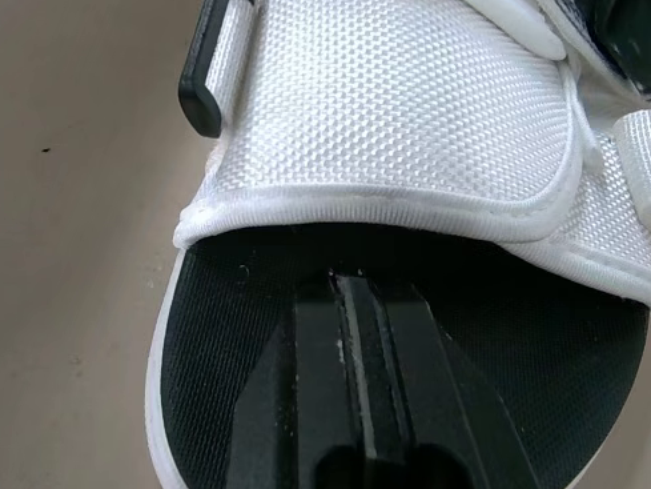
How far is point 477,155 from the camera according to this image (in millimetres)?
93

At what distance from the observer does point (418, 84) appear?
0.10 meters

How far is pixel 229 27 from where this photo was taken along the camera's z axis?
0.10 meters

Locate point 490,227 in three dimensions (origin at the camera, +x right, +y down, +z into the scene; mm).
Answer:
(29, -3, 91)

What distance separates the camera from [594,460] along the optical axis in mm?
105

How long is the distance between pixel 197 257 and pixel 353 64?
50 mm

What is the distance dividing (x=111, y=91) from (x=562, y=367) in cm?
13.3

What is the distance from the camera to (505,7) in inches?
4.26

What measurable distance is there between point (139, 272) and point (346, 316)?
61mm

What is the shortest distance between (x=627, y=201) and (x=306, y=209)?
0.07 meters

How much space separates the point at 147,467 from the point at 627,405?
3.84 inches

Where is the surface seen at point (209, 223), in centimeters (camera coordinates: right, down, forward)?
(-2.1, -0.4, 9.6)

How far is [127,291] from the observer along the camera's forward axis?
4.33 inches

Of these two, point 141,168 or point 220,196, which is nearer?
point 220,196

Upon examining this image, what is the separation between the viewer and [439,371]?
0.06 m

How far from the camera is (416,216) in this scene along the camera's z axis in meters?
0.09

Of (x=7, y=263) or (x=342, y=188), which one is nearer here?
(x=342, y=188)

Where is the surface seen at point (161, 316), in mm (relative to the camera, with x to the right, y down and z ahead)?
(-33, 15, 103)

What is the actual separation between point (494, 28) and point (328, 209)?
0.06 metres

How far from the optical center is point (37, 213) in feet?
0.39
